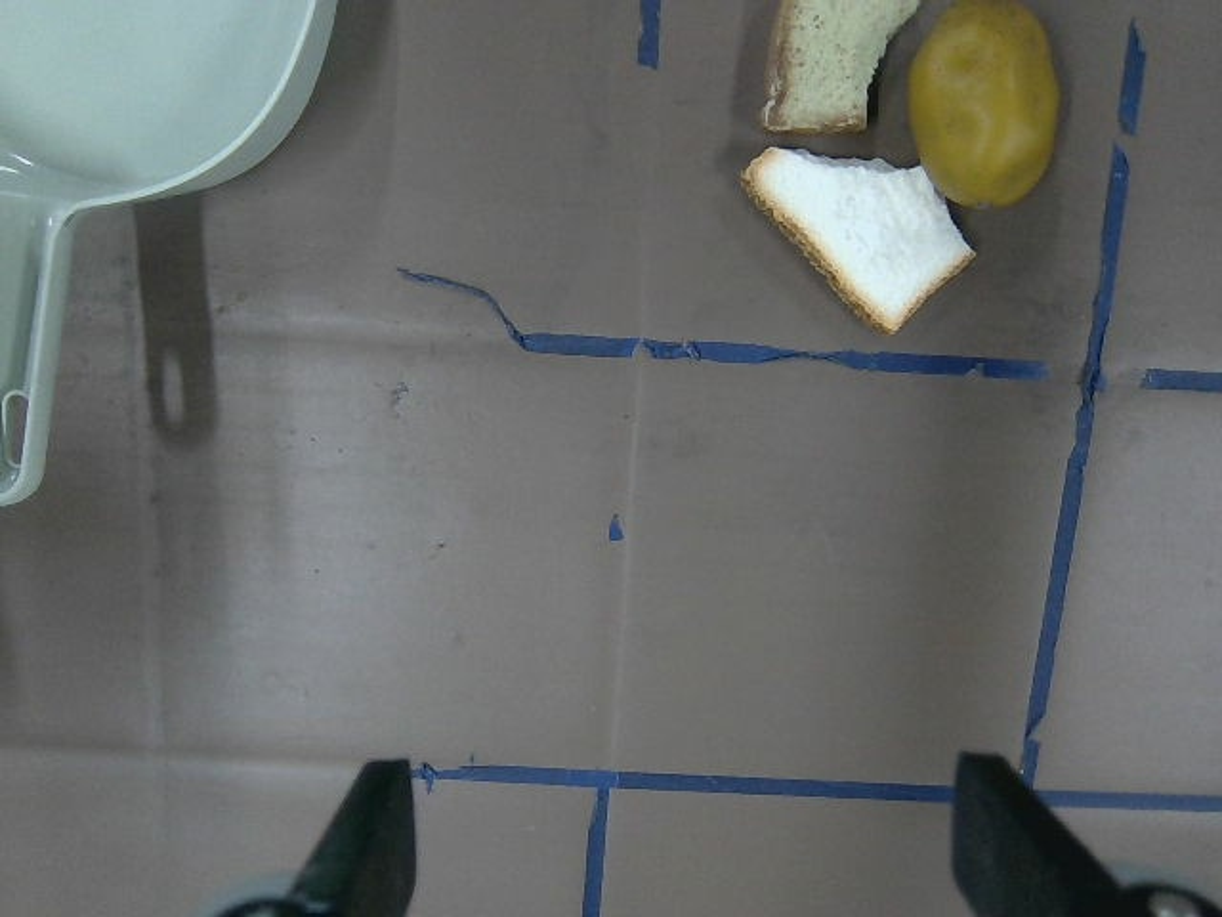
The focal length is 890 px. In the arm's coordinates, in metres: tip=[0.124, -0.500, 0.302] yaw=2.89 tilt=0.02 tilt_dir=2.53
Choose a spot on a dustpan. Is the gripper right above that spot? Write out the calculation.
Dustpan: at (134, 100)
Where the gripper would land: (629, 499)
Offset right in the image ≈ -0.234 m
Offset up in the image ≈ 0.205 m
Image right, in the arm's axes = (cos(yaw), sin(yaw)) = (cos(2.89), sin(2.89)) = (-0.969, 0.249)
Image up, in the arm's axes = (-sin(yaw), cos(yaw)) = (-0.249, -0.969)
Move = offset right × image right + offset up × image up = -0.234 × (-0.969, 0.249) + 0.205 × (-0.249, -0.969) = (0.176, -0.257) m
Target = tip + move = (0.124, -0.500) + (0.176, -0.257) = (0.300, -0.757) m
Length of the move = √(0.176² + (-0.257)²) = 0.311 m
Lined up (within 0.02 m)? 0.311 ≥ 0.02, so no
